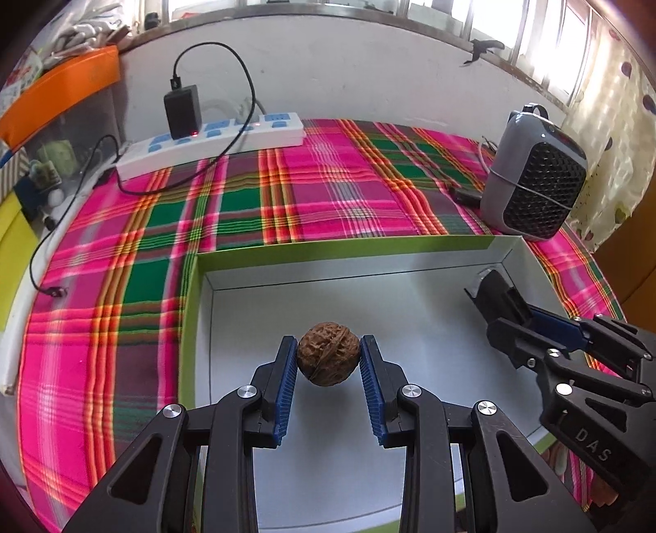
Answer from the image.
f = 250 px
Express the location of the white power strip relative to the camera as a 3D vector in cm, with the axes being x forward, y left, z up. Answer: (25.9, 6.0, 17.6)
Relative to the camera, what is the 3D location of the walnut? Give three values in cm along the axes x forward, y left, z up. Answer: (10.4, -0.1, -3.0)
